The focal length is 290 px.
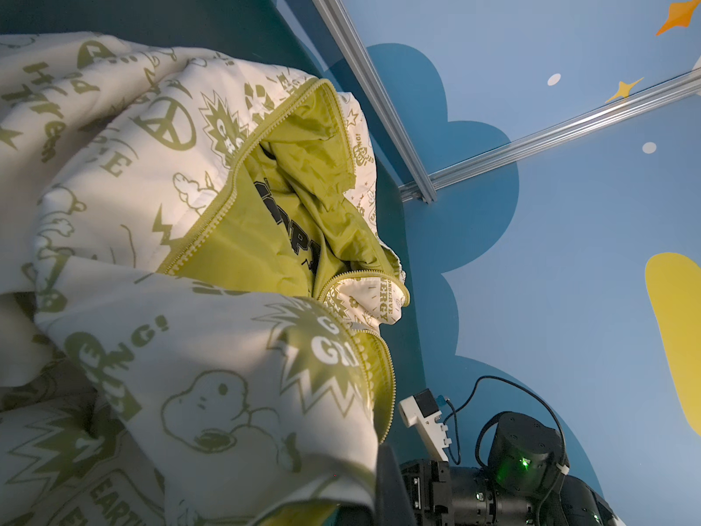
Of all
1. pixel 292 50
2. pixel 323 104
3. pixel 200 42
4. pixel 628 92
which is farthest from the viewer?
pixel 628 92

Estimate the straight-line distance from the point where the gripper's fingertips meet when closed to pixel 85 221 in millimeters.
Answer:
145

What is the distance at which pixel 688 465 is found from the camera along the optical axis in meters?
0.471

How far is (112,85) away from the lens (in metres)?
0.170

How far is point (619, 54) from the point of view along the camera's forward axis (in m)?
0.548

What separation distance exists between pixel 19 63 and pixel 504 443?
43.8 centimetres

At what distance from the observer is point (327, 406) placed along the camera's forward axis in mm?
84

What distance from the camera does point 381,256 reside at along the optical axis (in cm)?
44.8

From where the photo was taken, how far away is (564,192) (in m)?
0.675

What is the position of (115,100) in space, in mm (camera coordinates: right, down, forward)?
(-121, -78, 170)

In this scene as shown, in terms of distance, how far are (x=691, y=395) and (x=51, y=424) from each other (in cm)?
86.8

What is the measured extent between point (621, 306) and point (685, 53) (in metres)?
0.462

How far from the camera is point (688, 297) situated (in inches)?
20.69

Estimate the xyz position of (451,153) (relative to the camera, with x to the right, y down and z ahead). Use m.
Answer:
(0.259, -0.256, 0.758)

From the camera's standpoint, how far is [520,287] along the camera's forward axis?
675 millimetres

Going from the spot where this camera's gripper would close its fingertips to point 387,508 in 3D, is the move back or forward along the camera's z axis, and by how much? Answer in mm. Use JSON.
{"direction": "back", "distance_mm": 23}

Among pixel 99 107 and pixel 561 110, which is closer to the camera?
pixel 99 107

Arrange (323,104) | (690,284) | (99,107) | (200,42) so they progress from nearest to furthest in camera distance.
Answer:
1. (99,107)
2. (323,104)
3. (200,42)
4. (690,284)

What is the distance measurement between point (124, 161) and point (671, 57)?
889 mm

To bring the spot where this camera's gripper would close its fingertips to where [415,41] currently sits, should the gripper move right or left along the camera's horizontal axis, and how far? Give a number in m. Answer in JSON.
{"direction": "right", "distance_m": 0.105}

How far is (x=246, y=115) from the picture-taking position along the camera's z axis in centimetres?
22.9

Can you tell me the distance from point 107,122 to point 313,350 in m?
0.161

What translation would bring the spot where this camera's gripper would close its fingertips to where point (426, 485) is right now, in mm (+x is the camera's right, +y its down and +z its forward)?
(78, 166, 207)

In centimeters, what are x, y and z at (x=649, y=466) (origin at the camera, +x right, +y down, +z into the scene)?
(57.8, 36.3, 49.5)

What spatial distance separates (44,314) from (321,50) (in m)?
0.552

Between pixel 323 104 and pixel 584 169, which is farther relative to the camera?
pixel 584 169

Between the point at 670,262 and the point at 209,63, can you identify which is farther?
the point at 670,262
